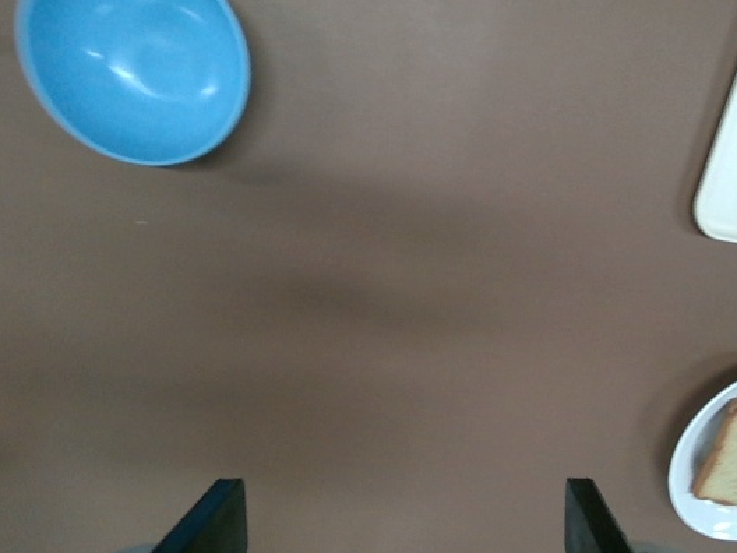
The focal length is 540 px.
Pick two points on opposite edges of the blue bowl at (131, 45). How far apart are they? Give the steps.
Real size ≈ 13.6 cm
Edges: (18, 54), (247, 54)
Size in pixels = 247 − 18 = 229 px
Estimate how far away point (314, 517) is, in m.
0.547
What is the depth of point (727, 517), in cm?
59.8
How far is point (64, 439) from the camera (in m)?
0.480
